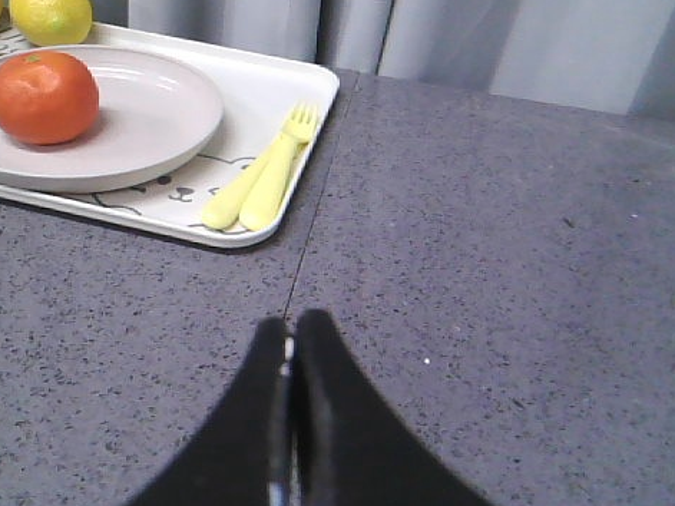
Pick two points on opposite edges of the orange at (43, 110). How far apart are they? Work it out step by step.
Physical size ≈ 6.4 cm
Opposite edges: (43, 50), (43, 144)
Size in pixels = 144 - 50 = 94 px
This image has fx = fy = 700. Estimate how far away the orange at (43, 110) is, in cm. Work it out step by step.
Depth = focal length × physical size / size in pixels = 700 × 6.4 / 94 = 47.7 cm
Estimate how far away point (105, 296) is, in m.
0.383
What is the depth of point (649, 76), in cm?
62.5
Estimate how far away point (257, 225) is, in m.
0.433
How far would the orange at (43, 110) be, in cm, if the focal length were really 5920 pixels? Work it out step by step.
Depth = focal length × physical size / size in pixels = 5920 × 6.4 / 94 = 403.1 cm
